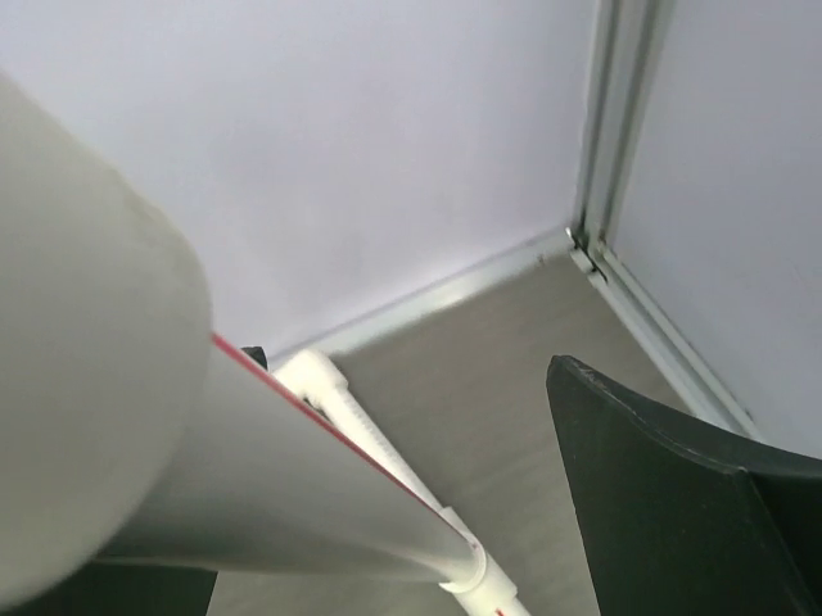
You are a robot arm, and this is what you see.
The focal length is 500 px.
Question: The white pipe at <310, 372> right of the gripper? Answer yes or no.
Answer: No

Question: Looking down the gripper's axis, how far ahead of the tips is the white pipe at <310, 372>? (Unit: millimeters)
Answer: The white pipe at <310, 372> is 136 mm ahead.

